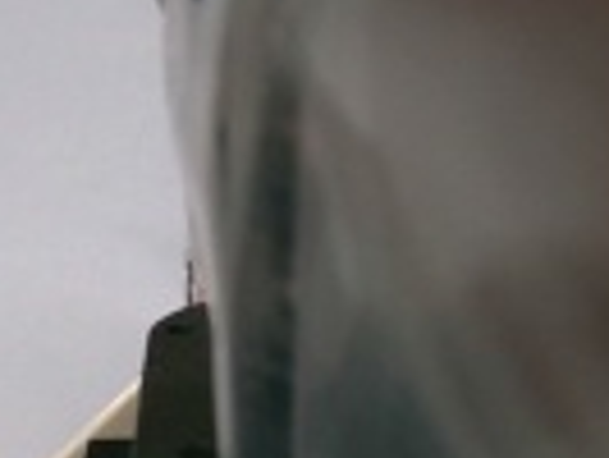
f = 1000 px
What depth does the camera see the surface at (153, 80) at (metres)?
0.417
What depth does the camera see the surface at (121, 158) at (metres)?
0.388
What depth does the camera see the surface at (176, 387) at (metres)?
0.095
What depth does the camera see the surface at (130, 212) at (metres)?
0.365
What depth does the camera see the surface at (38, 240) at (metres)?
0.360
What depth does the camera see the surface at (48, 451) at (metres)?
0.295
